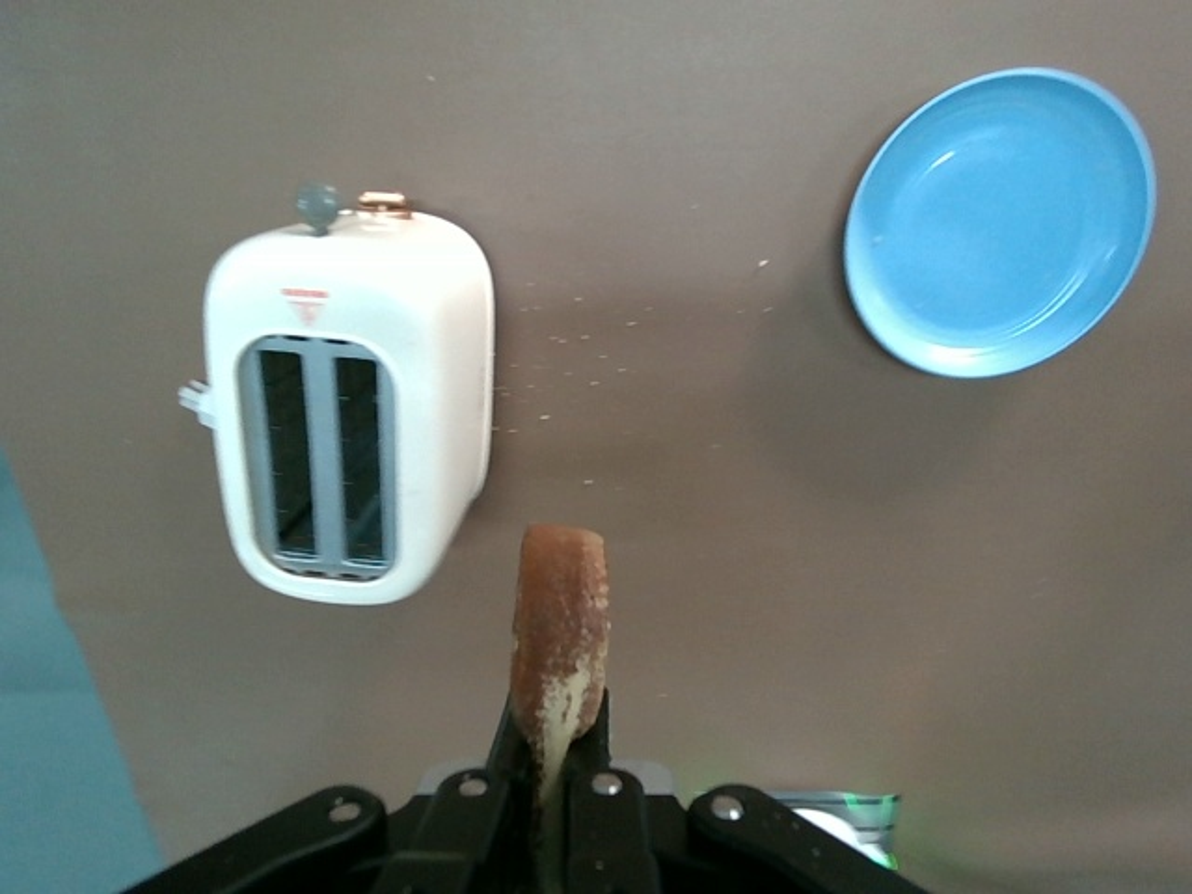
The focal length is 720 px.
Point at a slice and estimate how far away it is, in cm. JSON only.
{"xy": [559, 624], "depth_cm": 13.7}
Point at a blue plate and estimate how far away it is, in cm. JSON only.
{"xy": [997, 224], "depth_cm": 49.5}
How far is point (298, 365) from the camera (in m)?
0.391
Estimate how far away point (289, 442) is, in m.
0.408
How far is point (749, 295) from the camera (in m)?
0.525
